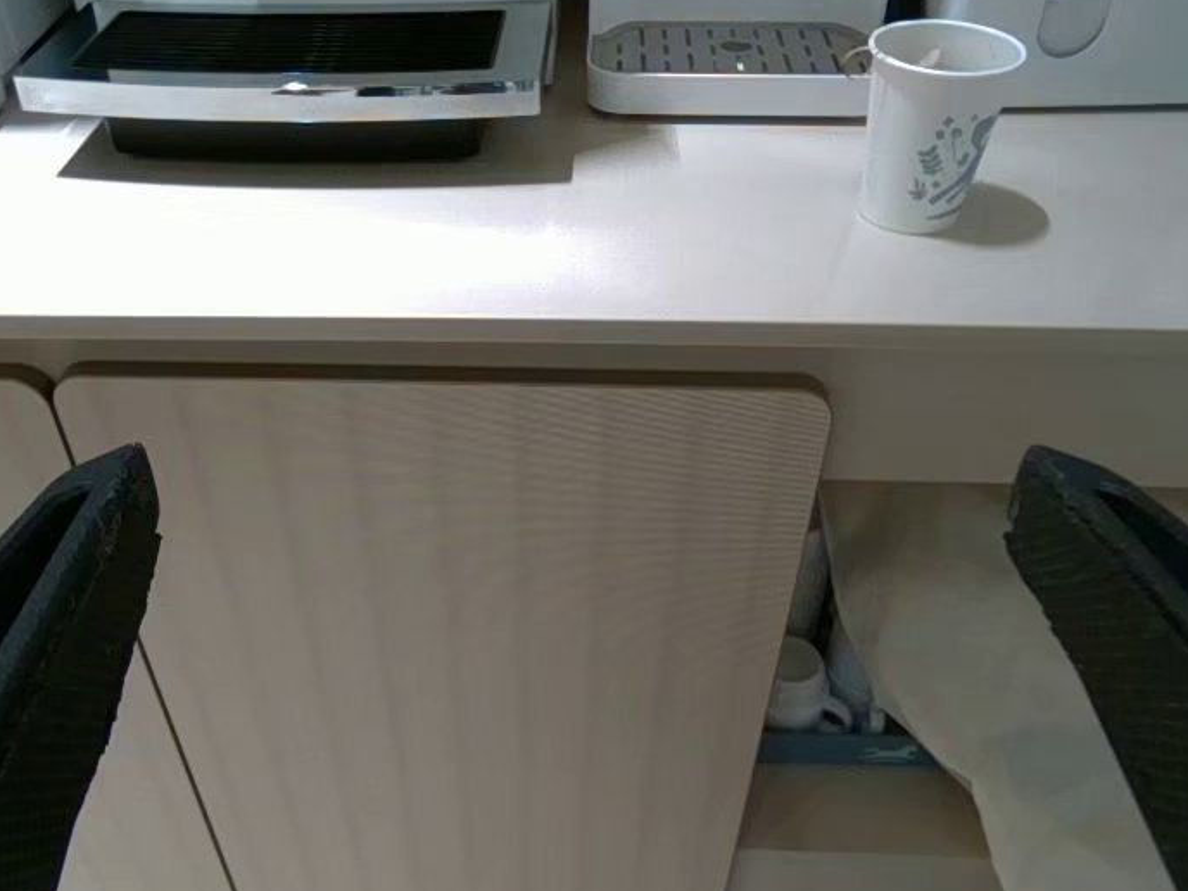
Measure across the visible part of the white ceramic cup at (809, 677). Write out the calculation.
True size: about 6.9 cm
Opposite edges: (809, 644), (809, 729)
Apparent size = 729 - 644 = 85 px
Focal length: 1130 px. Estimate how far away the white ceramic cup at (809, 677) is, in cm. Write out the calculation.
Depth = focal length * true size / apparent size = 1130 * 6.9 / 85 = 91.7 cm
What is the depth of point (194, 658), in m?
0.742
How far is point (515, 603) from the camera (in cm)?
68.3
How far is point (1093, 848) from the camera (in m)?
0.873
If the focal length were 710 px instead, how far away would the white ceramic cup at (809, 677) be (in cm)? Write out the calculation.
Depth = focal length * true size / apparent size = 710 * 6.9 / 85 = 57.6 cm
